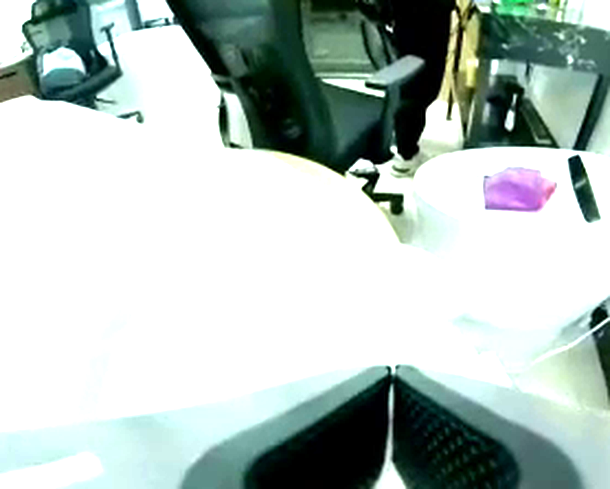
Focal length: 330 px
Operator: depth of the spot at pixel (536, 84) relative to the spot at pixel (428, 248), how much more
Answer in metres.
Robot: The gap is 0.354 metres.
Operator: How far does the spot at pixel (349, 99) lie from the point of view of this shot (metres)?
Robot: It's about 1.065 metres away.
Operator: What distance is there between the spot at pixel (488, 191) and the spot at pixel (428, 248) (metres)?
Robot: That's roughly 0.252 metres.
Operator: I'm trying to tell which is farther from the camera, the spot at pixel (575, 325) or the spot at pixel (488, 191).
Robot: I'd go with the spot at pixel (575, 325).
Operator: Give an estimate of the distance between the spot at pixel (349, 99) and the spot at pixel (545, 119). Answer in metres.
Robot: 0.963 metres or so.
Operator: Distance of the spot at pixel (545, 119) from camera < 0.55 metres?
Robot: No.
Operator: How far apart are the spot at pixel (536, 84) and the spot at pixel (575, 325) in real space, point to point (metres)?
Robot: Around 1.201 metres.
